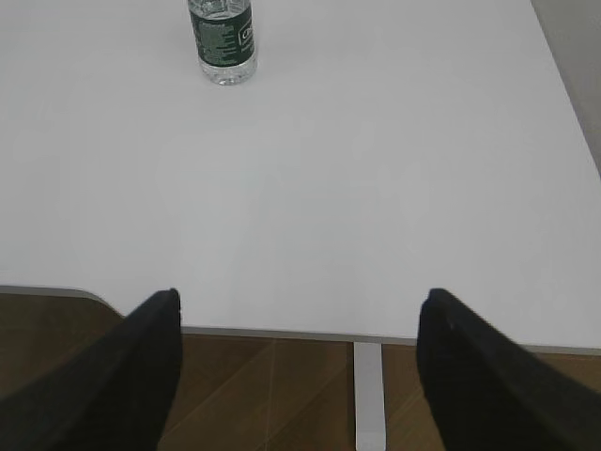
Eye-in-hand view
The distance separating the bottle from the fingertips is 367 millimetres.
